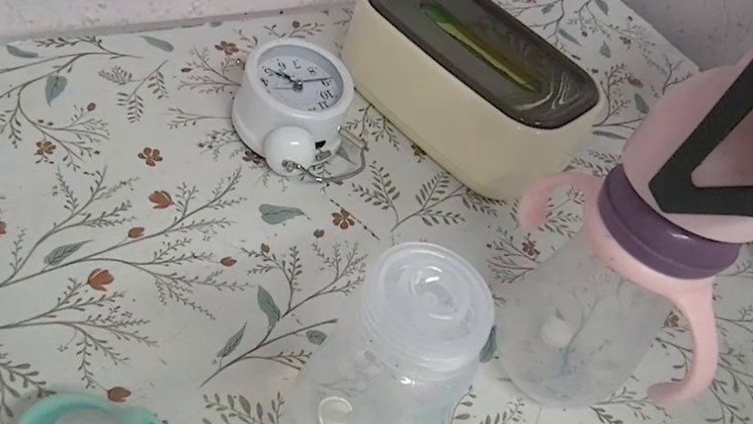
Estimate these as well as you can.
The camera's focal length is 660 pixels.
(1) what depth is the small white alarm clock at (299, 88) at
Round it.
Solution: 47 centimetres.
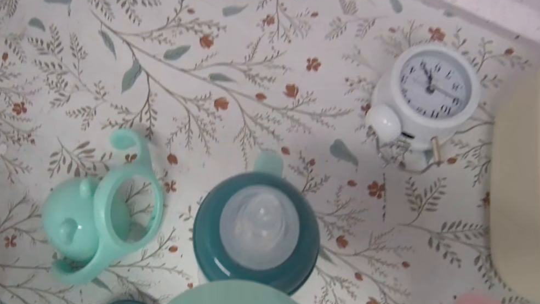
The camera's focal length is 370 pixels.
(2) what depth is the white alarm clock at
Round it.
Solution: 35 centimetres.
